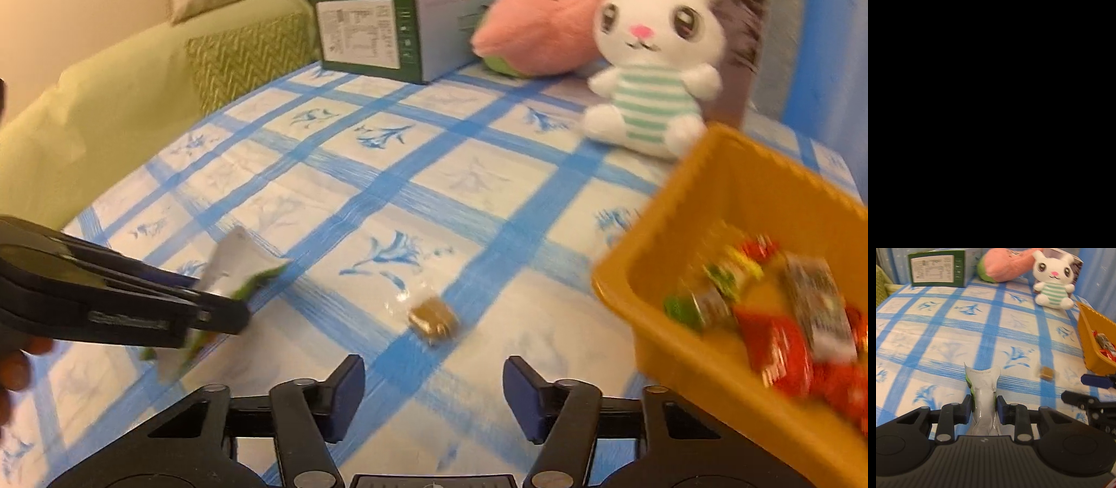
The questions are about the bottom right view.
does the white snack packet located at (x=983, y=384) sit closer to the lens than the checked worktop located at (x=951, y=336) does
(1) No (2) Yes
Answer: (2) Yes
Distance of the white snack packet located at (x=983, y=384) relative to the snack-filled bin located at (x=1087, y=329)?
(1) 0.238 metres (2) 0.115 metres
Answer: (1) 0.238 metres
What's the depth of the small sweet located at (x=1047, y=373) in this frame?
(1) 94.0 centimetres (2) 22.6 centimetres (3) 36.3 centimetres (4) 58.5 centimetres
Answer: (2) 22.6 centimetres
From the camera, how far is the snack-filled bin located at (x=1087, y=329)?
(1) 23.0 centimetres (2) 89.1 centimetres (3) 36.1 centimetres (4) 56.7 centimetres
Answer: (1) 23.0 centimetres
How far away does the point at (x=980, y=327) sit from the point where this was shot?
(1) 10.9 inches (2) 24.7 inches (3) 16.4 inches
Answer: (1) 10.9 inches
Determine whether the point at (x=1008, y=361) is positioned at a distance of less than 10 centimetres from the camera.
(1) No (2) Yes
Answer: (1) No
